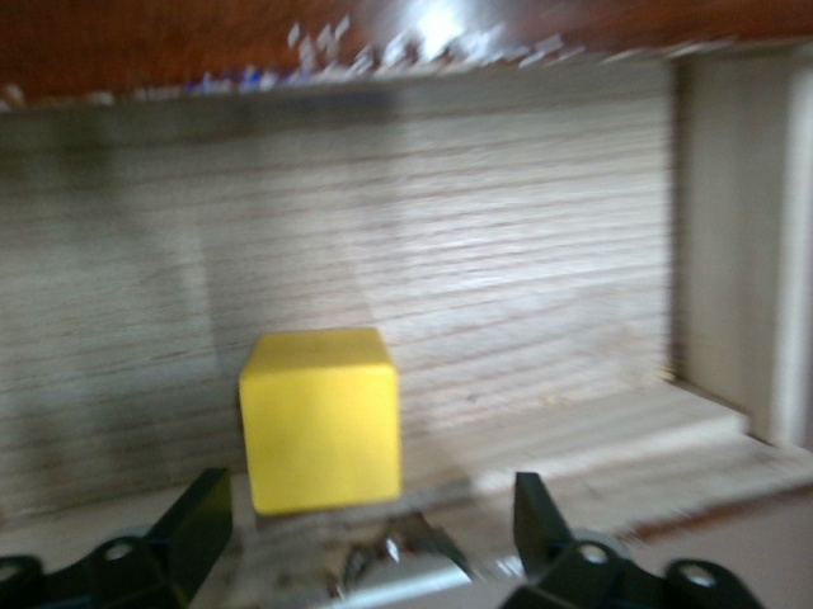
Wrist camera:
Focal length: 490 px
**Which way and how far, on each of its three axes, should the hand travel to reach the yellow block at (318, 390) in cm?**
left by 1.8 cm, up by 3.5 cm and back by 0.7 cm

